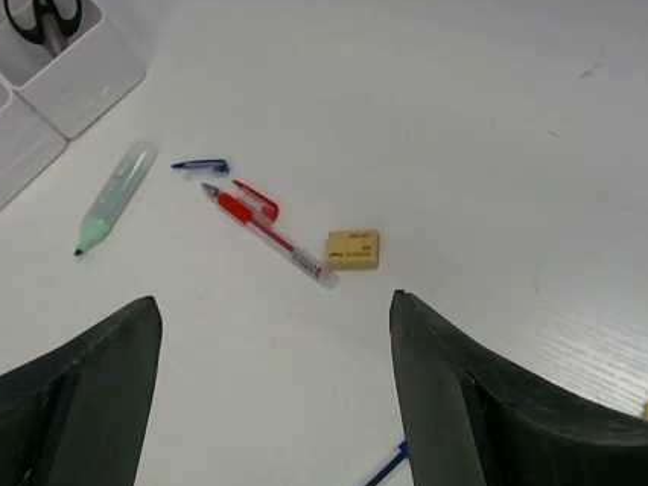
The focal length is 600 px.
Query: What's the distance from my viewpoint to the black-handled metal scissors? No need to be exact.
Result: approx. 48 cm
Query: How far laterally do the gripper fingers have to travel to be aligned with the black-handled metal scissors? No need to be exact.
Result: left by 19 cm
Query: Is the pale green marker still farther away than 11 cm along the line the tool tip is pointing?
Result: yes
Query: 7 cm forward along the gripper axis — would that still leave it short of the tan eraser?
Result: yes
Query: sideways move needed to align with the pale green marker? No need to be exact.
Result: left by 13 cm
